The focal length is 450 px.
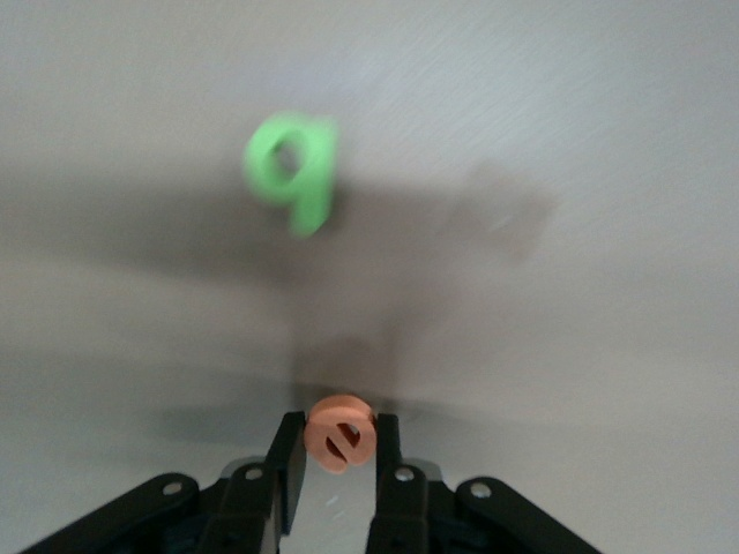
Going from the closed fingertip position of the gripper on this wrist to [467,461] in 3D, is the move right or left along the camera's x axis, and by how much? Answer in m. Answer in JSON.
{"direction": "right", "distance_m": 0.047}

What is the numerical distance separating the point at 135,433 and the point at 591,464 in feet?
0.575

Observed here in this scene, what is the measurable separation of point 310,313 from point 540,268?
80 millimetres

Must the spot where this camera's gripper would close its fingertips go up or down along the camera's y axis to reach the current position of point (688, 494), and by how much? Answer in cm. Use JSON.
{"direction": "down", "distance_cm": 2.5}

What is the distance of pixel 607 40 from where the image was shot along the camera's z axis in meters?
0.133

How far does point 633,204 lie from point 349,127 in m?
0.096

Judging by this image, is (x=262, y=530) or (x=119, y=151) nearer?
(x=262, y=530)

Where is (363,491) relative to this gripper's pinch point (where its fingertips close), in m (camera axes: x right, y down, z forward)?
(0.007, 0.024, 0.011)

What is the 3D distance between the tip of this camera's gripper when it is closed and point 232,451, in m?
0.044

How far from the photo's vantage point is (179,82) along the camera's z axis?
5.38 inches

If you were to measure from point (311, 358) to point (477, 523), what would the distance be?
0.079 m

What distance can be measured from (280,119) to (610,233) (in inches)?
4.48

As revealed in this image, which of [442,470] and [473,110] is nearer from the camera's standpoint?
[473,110]

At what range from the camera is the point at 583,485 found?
17.3cm

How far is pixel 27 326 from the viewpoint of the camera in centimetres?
15.8

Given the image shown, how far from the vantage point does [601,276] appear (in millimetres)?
152

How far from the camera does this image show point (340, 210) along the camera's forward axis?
147mm

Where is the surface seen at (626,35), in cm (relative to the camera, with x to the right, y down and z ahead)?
(7.6, -7.3, 13.2)

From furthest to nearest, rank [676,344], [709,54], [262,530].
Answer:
[676,344] > [709,54] > [262,530]

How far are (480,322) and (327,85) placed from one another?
93 mm

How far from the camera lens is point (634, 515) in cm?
17.7

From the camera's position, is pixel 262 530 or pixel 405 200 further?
pixel 405 200

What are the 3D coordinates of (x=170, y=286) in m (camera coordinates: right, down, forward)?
(-0.070, 0.003, 0.154)

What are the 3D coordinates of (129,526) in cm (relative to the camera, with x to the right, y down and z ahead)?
(-5.3, 5.4, 9.6)

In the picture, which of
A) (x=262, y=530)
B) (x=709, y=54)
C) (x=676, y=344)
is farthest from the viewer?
(x=676, y=344)

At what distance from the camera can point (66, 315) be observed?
0.514 feet

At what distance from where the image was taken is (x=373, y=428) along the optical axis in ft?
0.491
